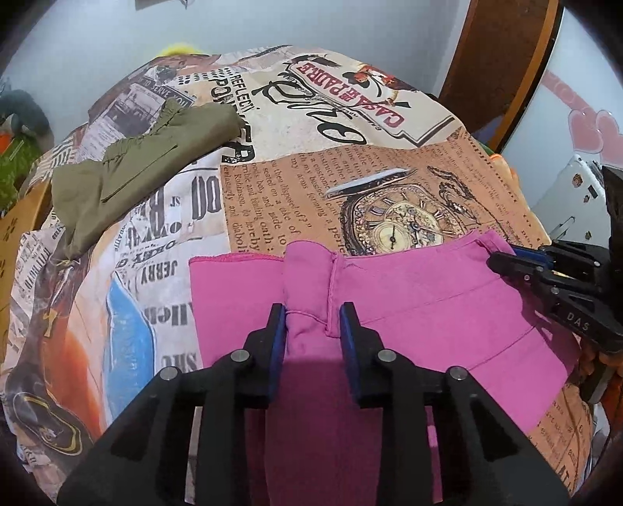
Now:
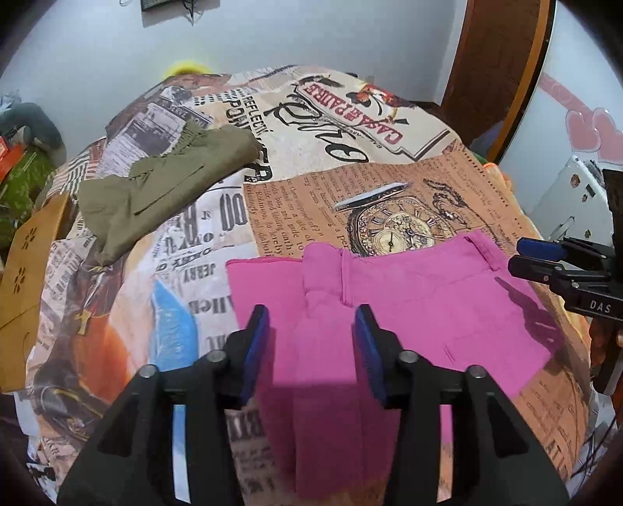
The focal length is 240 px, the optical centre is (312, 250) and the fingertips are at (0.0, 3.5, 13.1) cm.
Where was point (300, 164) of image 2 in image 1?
[288, 144]
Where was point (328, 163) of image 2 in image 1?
[320, 143]
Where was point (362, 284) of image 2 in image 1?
[354, 291]
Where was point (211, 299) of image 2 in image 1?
[171, 306]
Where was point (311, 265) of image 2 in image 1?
[293, 267]
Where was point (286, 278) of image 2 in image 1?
[262, 280]
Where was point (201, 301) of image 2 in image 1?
[159, 309]
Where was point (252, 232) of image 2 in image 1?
[226, 221]
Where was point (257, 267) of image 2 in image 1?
[226, 267]
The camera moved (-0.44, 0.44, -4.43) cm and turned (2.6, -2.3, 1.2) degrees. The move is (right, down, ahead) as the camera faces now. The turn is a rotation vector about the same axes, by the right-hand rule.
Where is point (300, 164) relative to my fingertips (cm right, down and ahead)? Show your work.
Same point in image 1: (288, 144)
Lens distortion: small
With the camera's turn undone = (288, 144) rotated by (-2.6, 2.3, -1.2) degrees = (296, 158)
Shift in y = 158 − 164 = -6 px, too small to triangulate
Depth by eye ≈ 31.9 cm
Right of the camera ≈ -1.7 cm
Down from the camera ≈ -12.0 cm
Offset = (right, down, depth) − fingertips = (-1.7, -12.0, 31.9) − (0.0, 3.5, 13.1) = (-1.7, -15.5, 18.8) cm
Between the fingers? no
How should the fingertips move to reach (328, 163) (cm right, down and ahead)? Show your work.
Same point in image 1: (320, 143)
Lens distortion: small
With the camera's turn undone = (320, 143) rotated by (-2.6, 2.3, -1.2) degrees = (327, 155)
Shift in y = 155 − 163 = -8 px, too small to triangulate
Depth by eye ≈ 32.4 cm
Right of the camera ≈ 2.3 cm
Down from the camera ≈ -12.4 cm
Offset = (right, down, depth) − fingertips = (2.3, -12.4, 32.4) − (0.0, 3.5, 13.1) = (2.3, -15.9, 19.3) cm
Between the fingers? no
